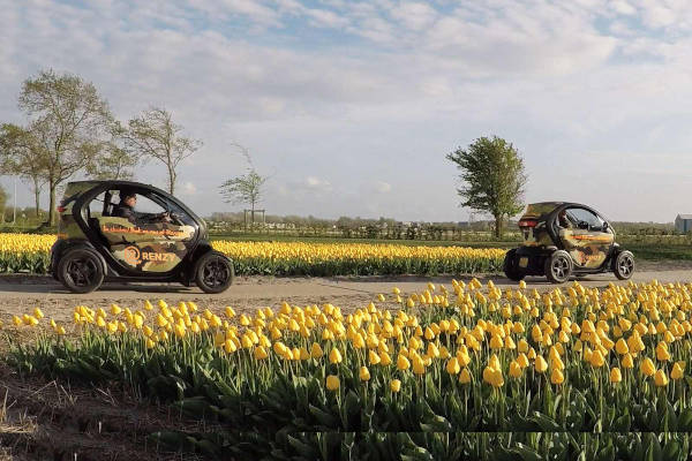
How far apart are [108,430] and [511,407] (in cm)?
224

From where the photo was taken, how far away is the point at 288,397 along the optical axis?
3494mm

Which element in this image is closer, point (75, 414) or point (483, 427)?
point (483, 427)

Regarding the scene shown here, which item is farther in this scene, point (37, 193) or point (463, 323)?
point (37, 193)

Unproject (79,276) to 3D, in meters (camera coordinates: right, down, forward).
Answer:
(-3.78, 0.64, 9.58)

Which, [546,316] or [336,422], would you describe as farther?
[546,316]

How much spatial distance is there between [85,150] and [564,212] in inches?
1336

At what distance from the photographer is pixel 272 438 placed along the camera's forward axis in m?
3.50

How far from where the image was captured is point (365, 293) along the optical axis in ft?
34.1

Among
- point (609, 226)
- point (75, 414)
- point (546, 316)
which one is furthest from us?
point (609, 226)

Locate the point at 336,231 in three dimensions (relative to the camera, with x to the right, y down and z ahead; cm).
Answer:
(-64, 4, 4441)

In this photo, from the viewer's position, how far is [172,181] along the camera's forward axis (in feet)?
119

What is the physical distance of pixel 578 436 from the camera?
3010 millimetres

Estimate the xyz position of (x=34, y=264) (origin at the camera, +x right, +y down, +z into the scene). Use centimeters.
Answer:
(-591, 64, 1282)

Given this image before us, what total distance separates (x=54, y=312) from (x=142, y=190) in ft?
9.32

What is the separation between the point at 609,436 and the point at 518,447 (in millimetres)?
406

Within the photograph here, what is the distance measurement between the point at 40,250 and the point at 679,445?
12779 millimetres

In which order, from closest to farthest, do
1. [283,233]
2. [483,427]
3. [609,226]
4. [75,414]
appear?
1. [483,427]
2. [75,414]
3. [609,226]
4. [283,233]

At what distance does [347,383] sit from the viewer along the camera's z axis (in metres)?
3.76

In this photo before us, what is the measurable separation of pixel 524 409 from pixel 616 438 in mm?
430

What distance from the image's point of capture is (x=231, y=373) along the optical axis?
396 centimetres

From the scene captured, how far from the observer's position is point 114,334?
4.89 m

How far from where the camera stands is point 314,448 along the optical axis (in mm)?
3182
